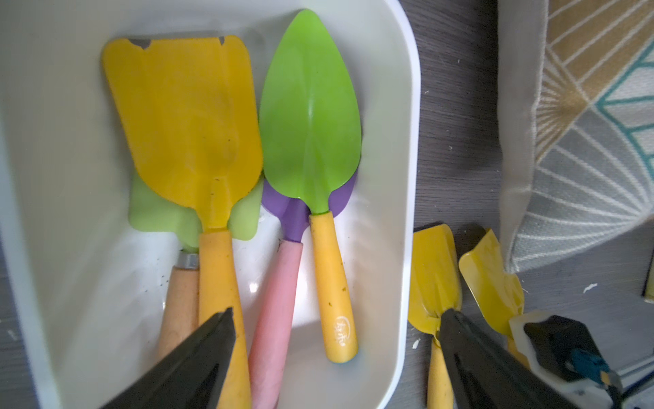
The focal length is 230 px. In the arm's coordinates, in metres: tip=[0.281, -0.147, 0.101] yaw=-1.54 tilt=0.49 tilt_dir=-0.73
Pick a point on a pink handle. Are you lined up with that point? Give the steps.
Pink handle: pixel (280, 301)
Spot straight below the gripper: (299, 266)
Offset right in the image: about -0.014 m
Offset up in the image: about -0.019 m
Image right, in the arm's axes = (cos(yaw), sin(yaw)) = (cos(-1.54), sin(-1.54)) = (0.031, -1.000)
Image up, in the arm's axes = (-sin(yaw), cos(yaw)) = (1.000, 0.031)
Move = offset right * image right + offset up * image up = -0.014 * (0.031, -1.000) + (-0.019) * (1.000, 0.031) = (-0.019, 0.013) m
Goal = tip + move = (0.281, -0.147) + (-0.019, 0.013) = (0.262, -0.134) m
Length of the move = sqrt((-0.019)^2 + 0.013^2) = 0.023 m
Lined up (within 0.02 m)? 0.023 >= 0.02, so no
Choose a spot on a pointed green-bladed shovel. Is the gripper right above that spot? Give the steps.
Pointed green-bladed shovel: pixel (311, 117)
Spot straight below the gripper: (299, 266)
Offset right in the image: about 0.008 m
Offset up in the image: about 0.090 m
Image right, in the arm's axes = (cos(yaw), sin(yaw)) = (cos(-1.54), sin(-1.54)) = (0.031, -1.000)
Image up, in the arm's axes = (-sin(yaw), cos(yaw)) = (1.000, 0.031)
Move = offset right * image right + offset up * image up = 0.008 * (0.031, -1.000) + 0.090 * (1.000, 0.031) = (0.090, -0.005) m
Goal = tip + move = (0.281, -0.147) + (0.090, -0.005) = (0.371, -0.152) m
Length of the move = sqrt(0.090^2 + (-0.005)^2) = 0.090 m
Lined up (within 0.02 m)? 0.090 >= 0.02, so no
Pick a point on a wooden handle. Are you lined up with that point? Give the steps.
Wooden handle: pixel (176, 301)
Spot straight below the gripper: (299, 266)
Offset right in the image: about -0.072 m
Offset up in the image: about -0.009 m
Image right, in the arm's axes = (cos(yaw), sin(yaw)) = (cos(-1.54), sin(-1.54)) = (0.031, -1.000)
Image up, in the arm's axes = (-sin(yaw), cos(yaw)) = (1.000, 0.031)
Move = offset right * image right + offset up * image up = -0.072 * (0.031, -1.000) + (-0.009) * (1.000, 0.031) = (-0.011, 0.072) m
Goal = tip + move = (0.281, -0.147) + (-0.011, 0.072) = (0.270, -0.075) m
Length of the move = sqrt((-0.011)^2 + 0.072^2) = 0.073 m
Lined up (within 0.02 m)? 0.073 >= 0.02, so no
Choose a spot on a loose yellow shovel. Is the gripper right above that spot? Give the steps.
Loose yellow shovel: pixel (434, 275)
Spot straight below the gripper: (299, 266)
Offset right in the image: about 0.122 m
Offset up in the image: about -0.029 m
Image right, in the arm's axes = (cos(yaw), sin(yaw)) = (cos(-1.54), sin(-1.54)) = (0.031, -1.000)
Image up, in the arm's axes = (-sin(yaw), cos(yaw)) = (1.000, 0.031)
Move = offset right * image right + offset up * image up = 0.122 * (0.031, -1.000) + (-0.029) * (1.000, 0.031) = (-0.025, -0.123) m
Goal = tip + move = (0.281, -0.147) + (-0.025, -0.123) = (0.256, -0.270) m
Length of the move = sqrt((-0.025)^2 + (-0.123)^2) = 0.126 m
Lined up (within 0.02 m)? 0.126 >= 0.02, so no
